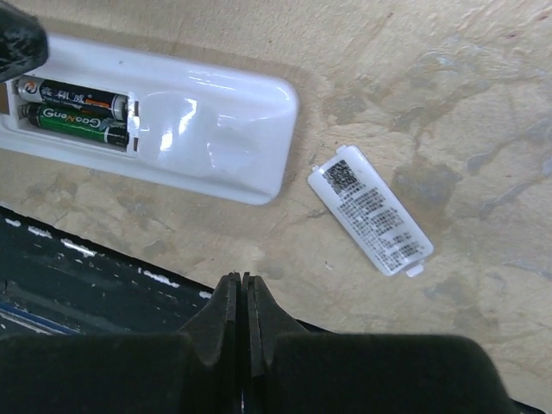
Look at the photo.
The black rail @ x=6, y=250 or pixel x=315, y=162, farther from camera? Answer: The black rail @ x=6, y=250
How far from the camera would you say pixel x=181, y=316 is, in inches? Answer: 8 in
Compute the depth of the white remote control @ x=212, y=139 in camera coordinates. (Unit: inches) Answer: 5 in
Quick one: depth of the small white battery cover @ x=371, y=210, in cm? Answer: 16 cm
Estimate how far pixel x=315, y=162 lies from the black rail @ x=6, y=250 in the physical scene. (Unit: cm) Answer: 17 cm
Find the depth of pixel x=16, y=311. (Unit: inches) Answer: 8 in
